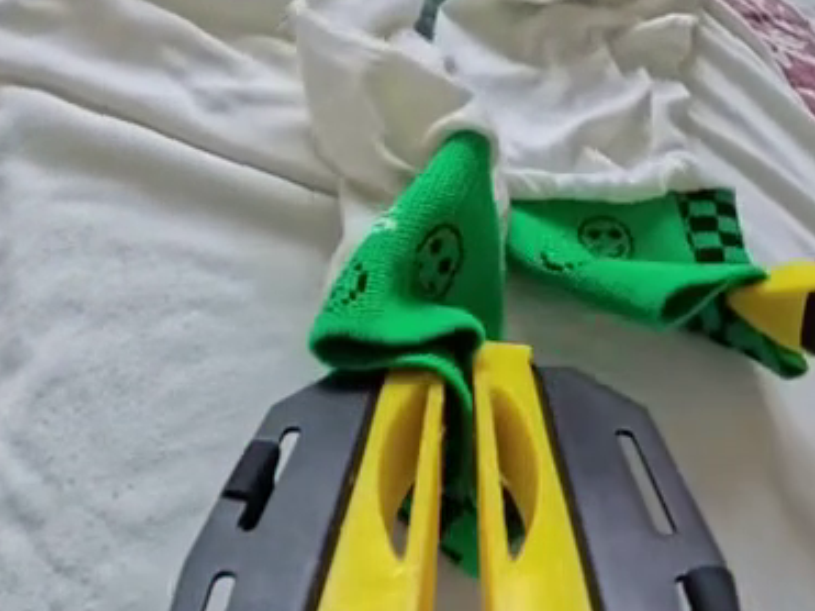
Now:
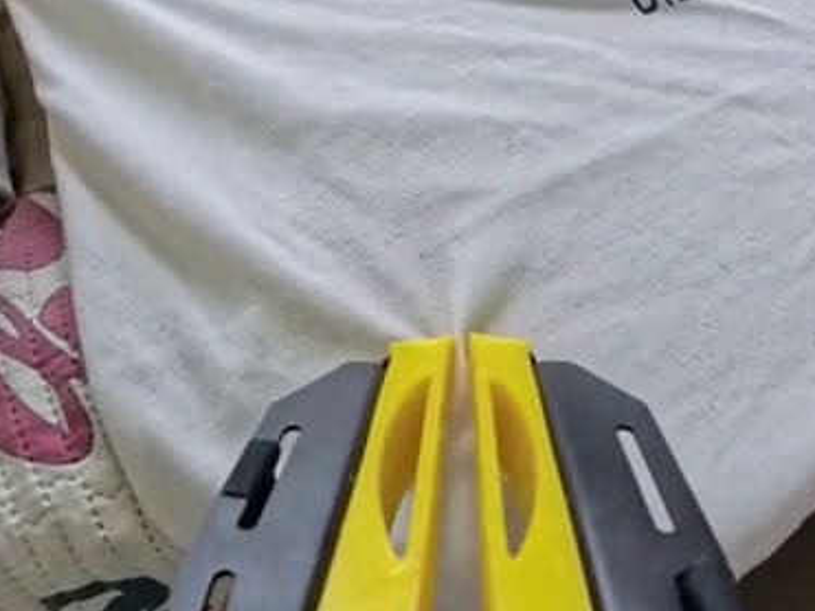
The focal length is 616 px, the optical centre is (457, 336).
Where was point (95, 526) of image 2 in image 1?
out of view
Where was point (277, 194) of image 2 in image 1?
[12, 543]
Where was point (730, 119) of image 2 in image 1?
hidden
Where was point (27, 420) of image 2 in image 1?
out of view
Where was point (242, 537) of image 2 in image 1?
on the gripper
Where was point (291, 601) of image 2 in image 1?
on the gripper
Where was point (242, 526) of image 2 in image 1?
on the gripper
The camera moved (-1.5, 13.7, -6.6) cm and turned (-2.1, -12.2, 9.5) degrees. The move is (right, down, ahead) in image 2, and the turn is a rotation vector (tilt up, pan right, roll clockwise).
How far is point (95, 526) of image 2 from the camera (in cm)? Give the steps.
In image 1: out of view, so can't triangulate
Depth by eye ~ 20.4 cm
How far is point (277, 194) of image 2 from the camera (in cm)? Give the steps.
In image 1: (12, 543)
Lens distortion: too large to triangulate
Depth by eye ~ 25.0 cm
